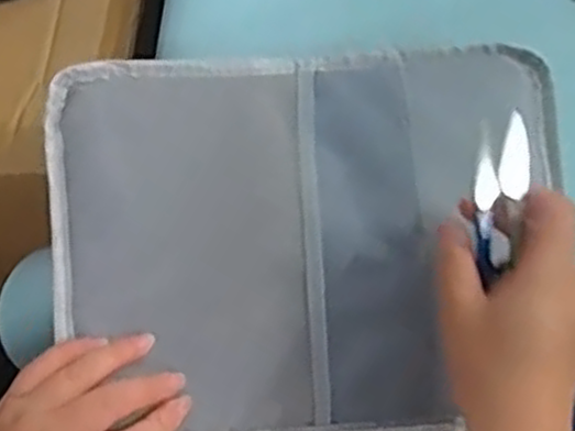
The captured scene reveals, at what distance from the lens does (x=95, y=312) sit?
1.493 feet

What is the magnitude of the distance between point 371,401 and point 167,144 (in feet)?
0.61

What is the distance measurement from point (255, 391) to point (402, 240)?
11.9cm

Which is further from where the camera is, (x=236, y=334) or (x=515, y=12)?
(x=515, y=12)

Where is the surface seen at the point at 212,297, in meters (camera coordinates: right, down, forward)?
(-0.043, 0.047, 0.461)

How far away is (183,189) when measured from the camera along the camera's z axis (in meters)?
0.47

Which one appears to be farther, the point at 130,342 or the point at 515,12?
the point at 515,12

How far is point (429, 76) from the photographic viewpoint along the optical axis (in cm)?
48.2

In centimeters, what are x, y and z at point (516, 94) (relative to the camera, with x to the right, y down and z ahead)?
(13.0, -6.8, 48.5)

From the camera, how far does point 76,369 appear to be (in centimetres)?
42.7

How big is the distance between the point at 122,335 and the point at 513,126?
252mm

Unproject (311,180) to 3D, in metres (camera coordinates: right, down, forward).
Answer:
(0.013, -0.019, 0.468)

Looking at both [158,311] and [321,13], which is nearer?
[158,311]

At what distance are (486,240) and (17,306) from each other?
0.32 metres

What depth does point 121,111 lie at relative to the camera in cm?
46.7

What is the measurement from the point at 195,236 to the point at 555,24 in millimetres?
290

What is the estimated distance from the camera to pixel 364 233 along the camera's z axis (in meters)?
0.47

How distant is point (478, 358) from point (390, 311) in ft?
0.24

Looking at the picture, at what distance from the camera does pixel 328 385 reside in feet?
1.49

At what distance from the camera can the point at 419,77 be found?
1.582 ft

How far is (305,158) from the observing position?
470 mm
